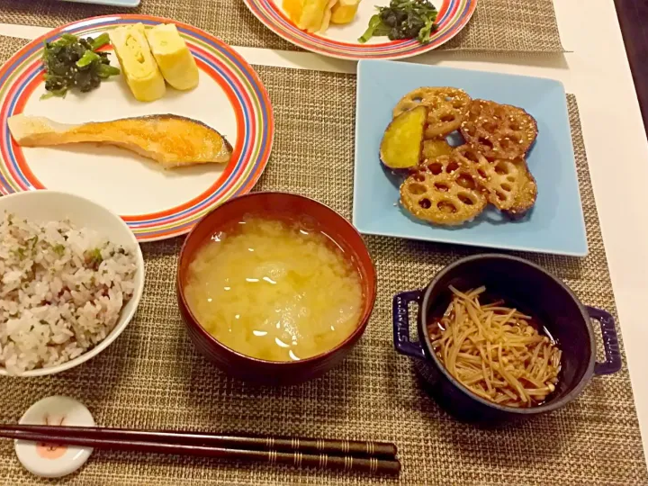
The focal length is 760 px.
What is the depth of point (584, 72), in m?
0.62
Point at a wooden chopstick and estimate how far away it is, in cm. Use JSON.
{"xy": [220, 438], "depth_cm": 41.9}
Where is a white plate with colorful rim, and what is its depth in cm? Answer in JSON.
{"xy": [126, 168], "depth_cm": 51.7}
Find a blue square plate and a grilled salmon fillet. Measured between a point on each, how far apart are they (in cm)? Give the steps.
Blue square plate: pixel (490, 226), depth: about 50.6 cm
Grilled salmon fillet: pixel (131, 136), depth: about 51.7 cm
Offset in the image plane: about 24.9 cm
Depth offset = 51.7 - 50.6 = 1.1 cm
Total distance = sqrt(offset in the image plane^2 + depth offset^2) = sqrt(24.9^2 + 1.1^2) = 24.9 cm
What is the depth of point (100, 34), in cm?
56.9
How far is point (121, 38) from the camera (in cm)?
55.0
